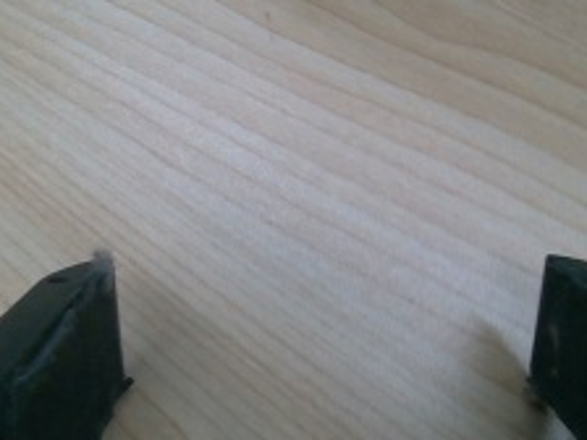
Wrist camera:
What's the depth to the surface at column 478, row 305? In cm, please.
About 11.7 cm
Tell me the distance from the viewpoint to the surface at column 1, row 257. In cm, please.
About 11.6 cm
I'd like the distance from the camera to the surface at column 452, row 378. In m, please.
About 0.110 m
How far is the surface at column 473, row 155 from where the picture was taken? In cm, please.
About 13.4 cm
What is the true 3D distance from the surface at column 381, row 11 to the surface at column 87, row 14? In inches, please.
About 3.0 in
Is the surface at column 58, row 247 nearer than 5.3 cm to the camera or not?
No
